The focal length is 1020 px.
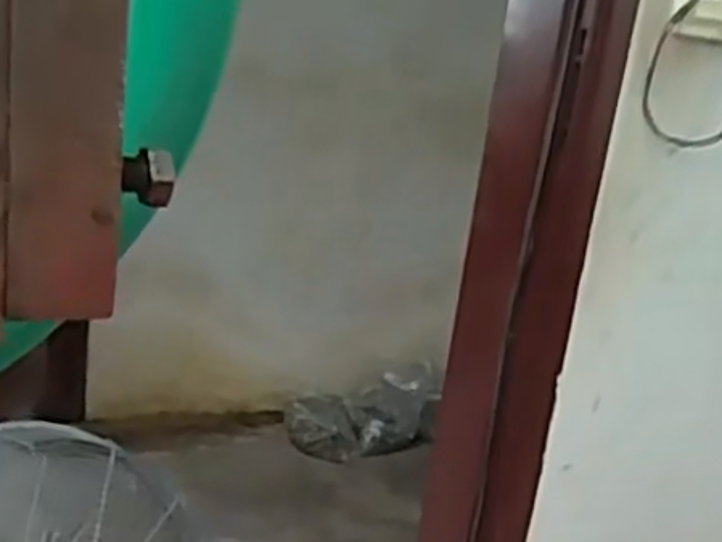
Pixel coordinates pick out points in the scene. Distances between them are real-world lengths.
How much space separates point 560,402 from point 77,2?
1.507 m

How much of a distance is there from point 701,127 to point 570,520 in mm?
682

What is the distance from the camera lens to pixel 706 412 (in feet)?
5.860

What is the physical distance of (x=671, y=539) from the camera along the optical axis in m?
1.836

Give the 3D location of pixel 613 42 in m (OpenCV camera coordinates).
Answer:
(0.353, -0.312, 1.478)

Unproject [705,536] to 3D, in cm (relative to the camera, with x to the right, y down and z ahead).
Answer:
(63.7, 49.3, 185.7)

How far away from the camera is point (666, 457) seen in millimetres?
1788

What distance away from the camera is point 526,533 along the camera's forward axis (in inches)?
67.02

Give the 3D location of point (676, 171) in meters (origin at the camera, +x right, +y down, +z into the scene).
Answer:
(0.458, -0.139, 1.517)

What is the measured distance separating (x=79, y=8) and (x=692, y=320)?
5.315 ft

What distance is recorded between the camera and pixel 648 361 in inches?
66.59

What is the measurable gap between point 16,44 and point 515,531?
1630 millimetres

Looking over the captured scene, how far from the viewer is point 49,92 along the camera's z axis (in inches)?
7.54

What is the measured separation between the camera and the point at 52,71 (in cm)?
19.1

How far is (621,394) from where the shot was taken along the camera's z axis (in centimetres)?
170.1

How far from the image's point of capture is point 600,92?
59.02 inches
